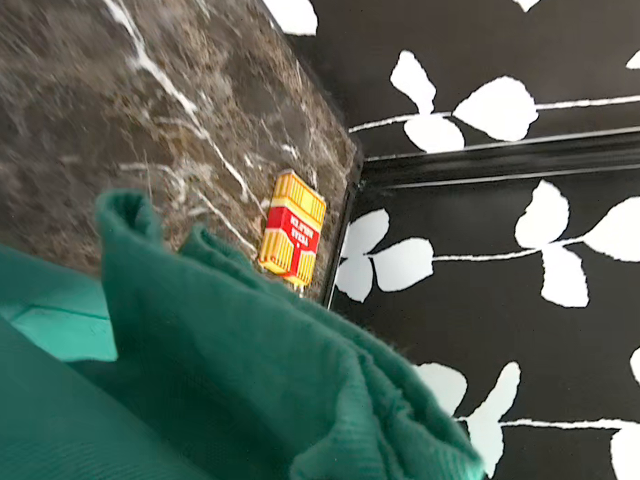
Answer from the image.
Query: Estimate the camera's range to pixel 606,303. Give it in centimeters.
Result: Roughly 46.2 centimeters.
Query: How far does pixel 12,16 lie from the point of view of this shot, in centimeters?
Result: Roughly 33.2 centimeters.
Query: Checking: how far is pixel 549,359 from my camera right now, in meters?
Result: Roughly 0.466 meters.
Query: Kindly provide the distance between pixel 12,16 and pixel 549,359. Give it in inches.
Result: Roughly 20.1 inches.
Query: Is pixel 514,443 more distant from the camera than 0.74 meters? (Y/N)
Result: N.
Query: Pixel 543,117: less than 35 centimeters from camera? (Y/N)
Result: N.
